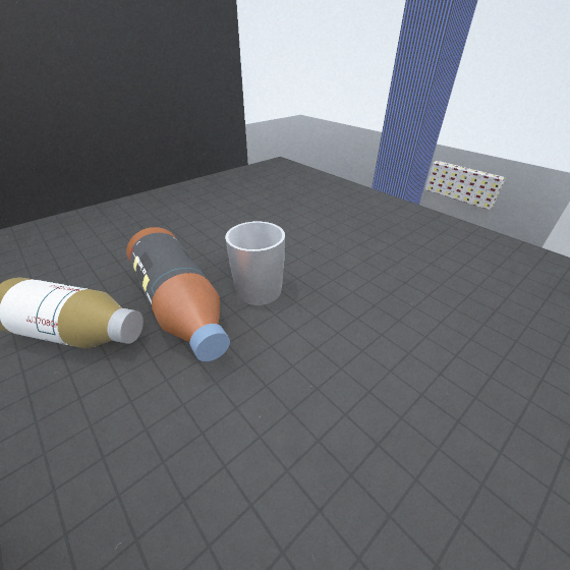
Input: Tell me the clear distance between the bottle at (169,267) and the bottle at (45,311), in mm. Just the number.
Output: 10
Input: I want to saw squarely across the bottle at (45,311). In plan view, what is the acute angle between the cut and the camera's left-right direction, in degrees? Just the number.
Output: 77
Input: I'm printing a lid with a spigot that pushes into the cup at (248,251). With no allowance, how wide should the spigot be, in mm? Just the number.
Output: 55
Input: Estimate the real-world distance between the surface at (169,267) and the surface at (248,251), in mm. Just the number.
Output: 77
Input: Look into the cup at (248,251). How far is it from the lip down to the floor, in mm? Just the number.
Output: 71
